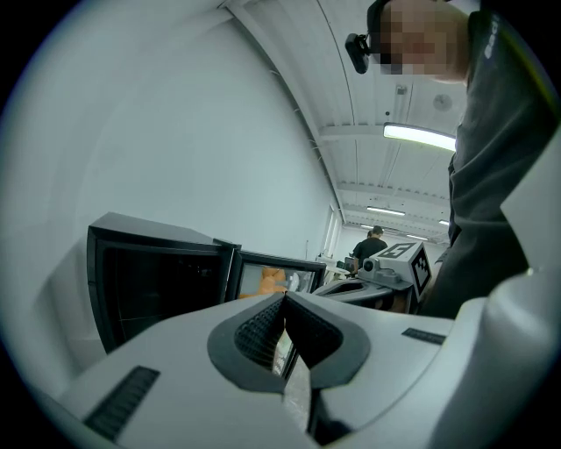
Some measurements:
Measured from the camera, point (234, 199) is 970 mm away.
A string stretched from point (273, 155) to point (216, 140) would measure 619 mm.
Point (214, 155) has a depth from the camera of 759 mm.
By my estimate, point (216, 140) is 743 mm from the camera.
